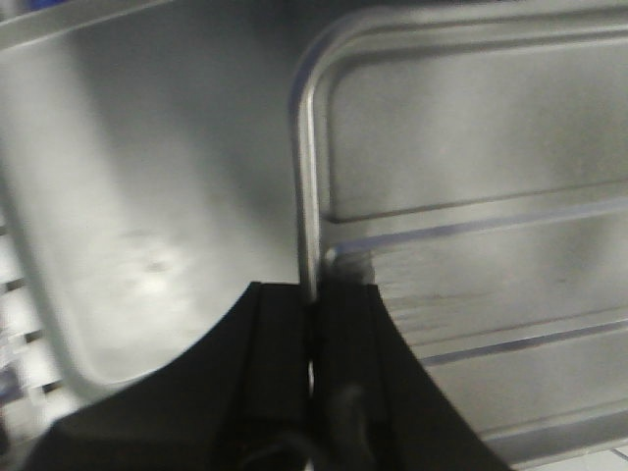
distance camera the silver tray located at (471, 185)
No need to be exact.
13 centimeters from the camera.
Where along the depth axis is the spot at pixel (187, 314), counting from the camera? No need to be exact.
Roughly 30 centimeters from the viewpoint.
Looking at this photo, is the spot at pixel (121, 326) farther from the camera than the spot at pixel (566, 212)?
Yes.
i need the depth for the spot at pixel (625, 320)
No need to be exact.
I'd estimate 15 centimeters.
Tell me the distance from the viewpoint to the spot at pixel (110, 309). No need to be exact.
About 29 centimeters from the camera.
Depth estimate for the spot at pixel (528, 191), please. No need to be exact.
Approximately 13 centimeters.
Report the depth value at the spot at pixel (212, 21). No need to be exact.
It's about 27 centimeters away.
